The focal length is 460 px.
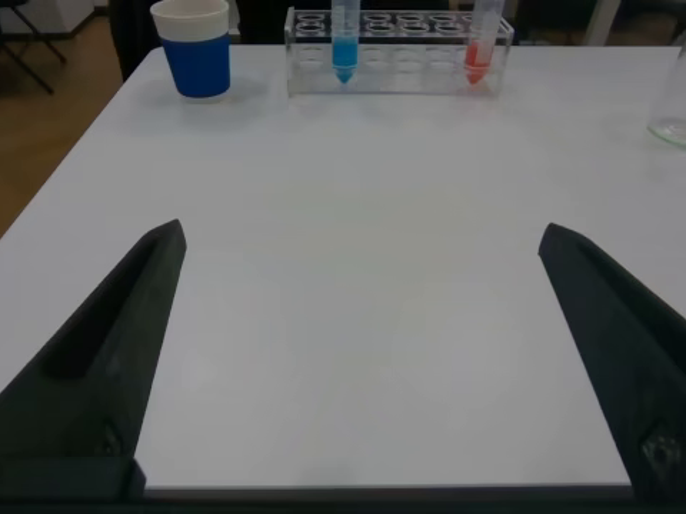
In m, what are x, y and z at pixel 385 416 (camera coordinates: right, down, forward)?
(0.022, 0.084, 0.244)

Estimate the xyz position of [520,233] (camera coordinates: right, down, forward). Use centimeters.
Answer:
(13.5, -1.8, 35.5)

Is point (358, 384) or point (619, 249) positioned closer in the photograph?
point (358, 384)

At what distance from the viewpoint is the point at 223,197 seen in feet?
1.235

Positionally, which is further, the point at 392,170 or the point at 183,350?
the point at 392,170

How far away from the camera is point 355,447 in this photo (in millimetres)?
232

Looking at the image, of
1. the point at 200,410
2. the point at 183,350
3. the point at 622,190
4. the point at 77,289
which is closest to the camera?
the point at 200,410

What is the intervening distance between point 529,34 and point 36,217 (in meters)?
3.228

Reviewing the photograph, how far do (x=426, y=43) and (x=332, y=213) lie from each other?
260 millimetres

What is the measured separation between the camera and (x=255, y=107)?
0.494m

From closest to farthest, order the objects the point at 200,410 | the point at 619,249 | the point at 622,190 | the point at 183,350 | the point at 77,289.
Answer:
the point at 200,410
the point at 183,350
the point at 77,289
the point at 619,249
the point at 622,190

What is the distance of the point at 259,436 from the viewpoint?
233mm

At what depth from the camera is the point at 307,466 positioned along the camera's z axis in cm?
22.4

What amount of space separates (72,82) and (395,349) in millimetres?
2579

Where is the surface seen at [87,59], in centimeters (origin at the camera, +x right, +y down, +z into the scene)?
(-140.3, -108.9, 246.3)

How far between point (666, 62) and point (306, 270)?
59.8cm

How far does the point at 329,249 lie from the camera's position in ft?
1.100

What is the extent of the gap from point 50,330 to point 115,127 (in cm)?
25.5

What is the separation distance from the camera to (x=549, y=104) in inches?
20.35

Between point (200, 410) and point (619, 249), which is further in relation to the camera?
point (619, 249)

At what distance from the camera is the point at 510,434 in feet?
0.786

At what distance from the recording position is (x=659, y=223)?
369 millimetres

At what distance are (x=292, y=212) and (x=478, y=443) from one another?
21.3 cm
